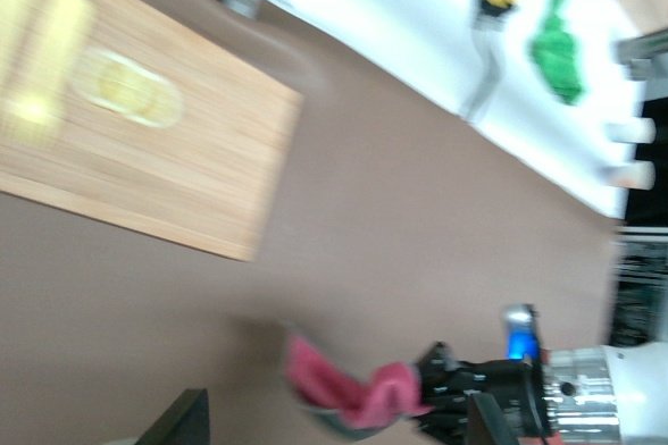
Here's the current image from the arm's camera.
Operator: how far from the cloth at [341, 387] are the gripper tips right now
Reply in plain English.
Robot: It's 266mm.
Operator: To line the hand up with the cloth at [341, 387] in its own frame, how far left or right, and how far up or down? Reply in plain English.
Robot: The gripper should go 15mm to the left and 91mm down.
